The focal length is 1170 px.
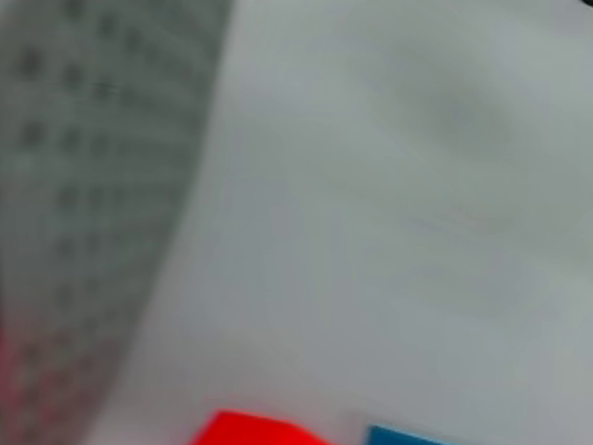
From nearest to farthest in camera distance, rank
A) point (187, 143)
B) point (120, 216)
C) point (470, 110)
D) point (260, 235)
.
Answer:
point (120, 216)
point (187, 143)
point (260, 235)
point (470, 110)

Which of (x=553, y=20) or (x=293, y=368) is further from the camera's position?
(x=553, y=20)

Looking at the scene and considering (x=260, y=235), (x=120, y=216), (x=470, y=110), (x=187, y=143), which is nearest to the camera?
(x=120, y=216)

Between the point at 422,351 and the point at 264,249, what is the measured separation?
0.04 metres

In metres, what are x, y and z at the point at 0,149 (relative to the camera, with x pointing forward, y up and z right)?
(0.119, 0.007, -0.030)

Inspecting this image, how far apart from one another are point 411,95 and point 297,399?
4.11 inches

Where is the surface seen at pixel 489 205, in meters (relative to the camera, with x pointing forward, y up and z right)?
(0.299, 0.004, 0.050)

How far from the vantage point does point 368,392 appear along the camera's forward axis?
25.7 centimetres

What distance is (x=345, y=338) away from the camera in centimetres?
26.5

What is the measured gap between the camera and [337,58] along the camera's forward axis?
32.6 centimetres

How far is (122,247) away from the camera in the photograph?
0.20 meters

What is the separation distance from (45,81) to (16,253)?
0.02 m

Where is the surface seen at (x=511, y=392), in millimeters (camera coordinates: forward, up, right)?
(263, -38, 48)

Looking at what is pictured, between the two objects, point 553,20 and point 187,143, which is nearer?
point 187,143

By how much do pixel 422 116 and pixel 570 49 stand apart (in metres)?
0.06

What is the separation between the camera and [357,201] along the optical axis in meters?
0.29

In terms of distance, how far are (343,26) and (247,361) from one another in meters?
0.12

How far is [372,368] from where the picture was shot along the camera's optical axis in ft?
0.86

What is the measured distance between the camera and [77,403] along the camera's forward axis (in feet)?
0.66

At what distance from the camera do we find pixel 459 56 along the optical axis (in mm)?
335

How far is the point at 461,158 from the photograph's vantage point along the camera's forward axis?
308mm

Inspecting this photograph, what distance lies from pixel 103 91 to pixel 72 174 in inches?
0.44

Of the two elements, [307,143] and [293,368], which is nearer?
[293,368]
